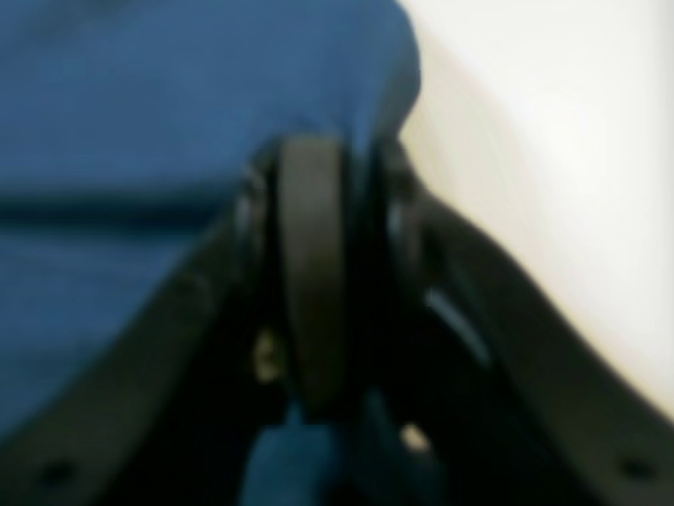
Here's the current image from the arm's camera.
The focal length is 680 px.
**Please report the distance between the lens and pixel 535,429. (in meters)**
roughly 0.063 meters

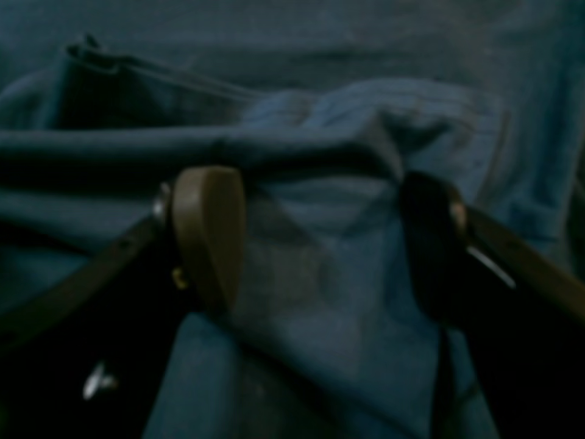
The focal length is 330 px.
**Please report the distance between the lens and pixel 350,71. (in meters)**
roughly 0.118 meters

